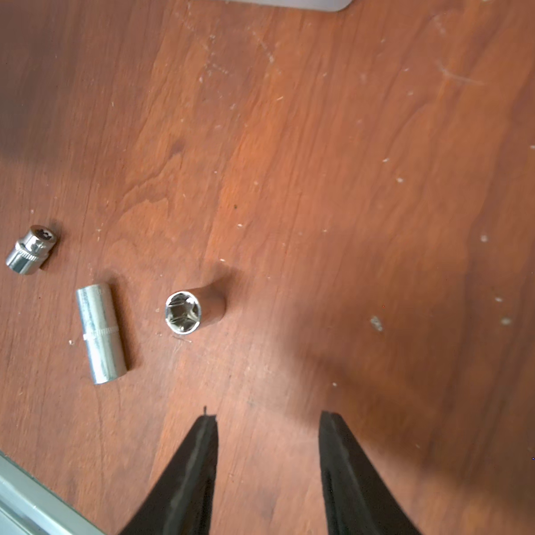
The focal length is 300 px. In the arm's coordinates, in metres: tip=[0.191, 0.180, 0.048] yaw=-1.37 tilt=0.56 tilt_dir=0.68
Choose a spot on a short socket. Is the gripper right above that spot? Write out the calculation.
Short socket: pixel (30, 251)
Going straight down, the gripper lands at: (298, 384)
Error right in the image ≈ -0.157 m
Error up in the image ≈ 0.056 m
Image right, in the arm's axes = (cos(yaw), sin(yaw)) = (cos(-1.37), sin(-1.37)) = (0.199, -0.980)
Image up, in the arm's axes = (-sin(yaw), cos(yaw)) = (0.980, 0.199)
Move = error right * image right + error up * image up = -0.157 * (0.199, -0.980) + 0.056 * (0.980, 0.199) = (0.024, 0.165) m
Target = tip + move = (0.191, 0.180) + (0.024, 0.165) = (0.215, 0.345) m
Length of the move = sqrt(0.024^2 + 0.165^2) = 0.167 m
Lined up (within 0.02 m)? 0.167 >= 0.02, so no
